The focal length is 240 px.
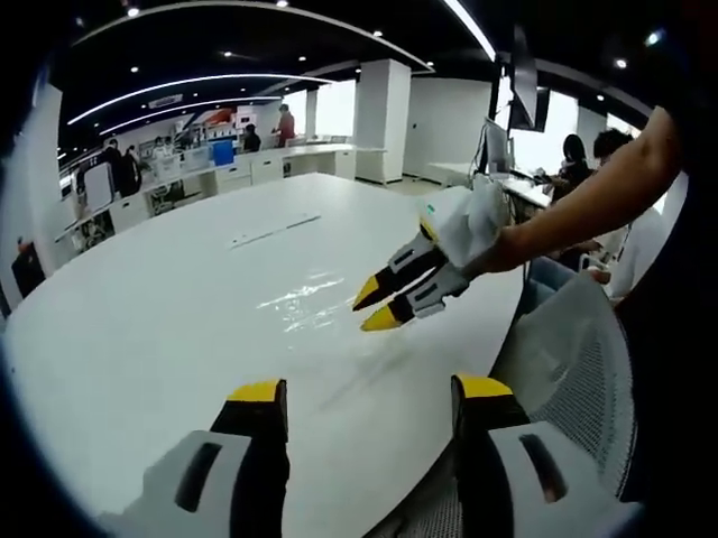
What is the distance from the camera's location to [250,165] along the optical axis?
205.5 cm

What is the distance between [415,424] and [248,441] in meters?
0.225

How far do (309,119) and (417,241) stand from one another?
6639 millimetres

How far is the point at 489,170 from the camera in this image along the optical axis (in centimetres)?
75.0

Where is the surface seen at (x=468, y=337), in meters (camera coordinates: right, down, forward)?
(0.158, 0.102, 0.337)

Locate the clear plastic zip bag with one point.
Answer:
(300, 300)

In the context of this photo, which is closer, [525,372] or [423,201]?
[423,201]

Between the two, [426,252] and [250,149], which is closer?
[426,252]

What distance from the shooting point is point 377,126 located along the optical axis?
3814mm

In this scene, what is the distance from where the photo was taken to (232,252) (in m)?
0.502

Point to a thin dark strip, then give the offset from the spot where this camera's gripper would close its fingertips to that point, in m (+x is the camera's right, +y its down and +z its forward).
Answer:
(274,230), offset (-0.244, -0.163, 0.485)

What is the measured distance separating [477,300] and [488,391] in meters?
0.361

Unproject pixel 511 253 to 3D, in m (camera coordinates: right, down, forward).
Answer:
(0.158, -0.020, 0.227)

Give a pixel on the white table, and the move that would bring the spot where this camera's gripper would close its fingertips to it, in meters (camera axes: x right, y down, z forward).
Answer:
(169, 303), offset (-0.370, 0.009, 0.216)

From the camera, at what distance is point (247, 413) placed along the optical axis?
72 mm

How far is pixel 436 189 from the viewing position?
415.9 cm

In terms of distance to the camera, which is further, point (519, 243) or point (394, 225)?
point (394, 225)

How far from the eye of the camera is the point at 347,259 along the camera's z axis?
1.668 feet

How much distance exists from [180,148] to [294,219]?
236.62 inches

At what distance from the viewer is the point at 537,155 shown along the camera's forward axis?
287.7 cm
